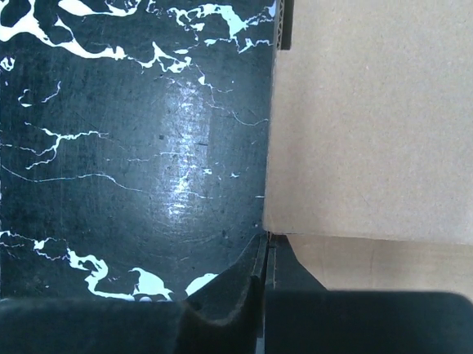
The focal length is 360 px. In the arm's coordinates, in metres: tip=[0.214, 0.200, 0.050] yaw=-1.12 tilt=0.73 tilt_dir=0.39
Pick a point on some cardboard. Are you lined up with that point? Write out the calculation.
Cardboard: at (451, 134)
Where the gripper would land, going straight down: (267, 222)
Offset right in the picture ~ 0.061 m
Offset up in the picture ~ 0.043 m
Picture right, in the arm's axes = (cos(yaw), sin(yaw)) = (cos(-1.12), sin(-1.12)) = (0.436, -0.900)
Picture up, in the arm's axes = (-sin(yaw), cos(yaw)) = (0.900, 0.436)
Move = offset right * picture right + offset up * picture up = 0.061 * (0.436, -0.900) + 0.043 * (0.900, 0.436) = (0.065, -0.036) m
Goal = tip + move = (0.214, 0.200) + (0.065, -0.036) = (0.279, 0.164) m
Distance to move = sqrt(0.065**2 + (-0.036)**2) = 0.074 m
Lined up (within 0.02 m)? 0.074 >= 0.02, so no
